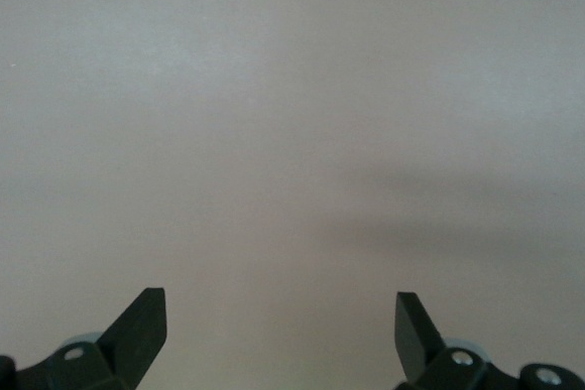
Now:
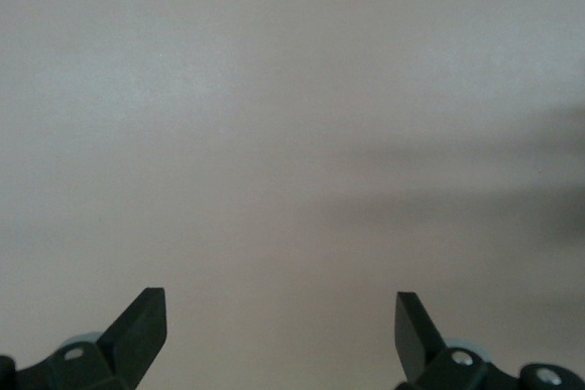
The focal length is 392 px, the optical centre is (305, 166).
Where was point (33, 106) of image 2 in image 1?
[74, 48]
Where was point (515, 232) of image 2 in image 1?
[521, 248]
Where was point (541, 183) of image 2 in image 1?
[553, 204]
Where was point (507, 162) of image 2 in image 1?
[524, 178]
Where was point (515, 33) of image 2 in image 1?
[553, 53]
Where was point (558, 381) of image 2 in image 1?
on the gripper
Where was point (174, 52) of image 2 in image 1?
[218, 18]
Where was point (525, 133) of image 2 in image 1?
[547, 152]
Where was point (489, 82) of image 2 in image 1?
[519, 96]
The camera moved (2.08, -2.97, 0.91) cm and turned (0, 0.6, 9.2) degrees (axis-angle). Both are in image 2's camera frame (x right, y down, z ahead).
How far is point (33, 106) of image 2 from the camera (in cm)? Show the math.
Match in image 1: (74, 48)
Lens distortion: small
With the camera's turn undone = (74, 48) rotated by (0, -0.6, -9.2) degrees = (52, 86)
Parallax in y = 86 - 106 = -20 px
Pixels from centre = 86 - 166 = -80 px
Depth = (focal length · move down - pixels from centre · move ahead) / parallax = (392 · (-2.97) - (-80) · 0.91) / (-20) = (-1164.24 - (-72.8)) / (-20) = -1091.44 / (-20) = 54.6 cm
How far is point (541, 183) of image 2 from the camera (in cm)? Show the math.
Match in image 1: (553, 204)
Lens distortion: small
With the camera's turn undone = (553, 204) rotated by (0, -0.6, -9.2) degrees = (550, 164)
Parallax in y = 164 - 183 = -19 px
Pixels from centre = 164 - 166 = -2 px
Depth = (focal length · move down - pixels from centre · move ahead) / parallax = (392 · (-2.97) - (-2) · 0.91) / (-19) = (-1164.24 - (-1.82)) / (-19) = -1162.42 / (-19) = 61.2 cm
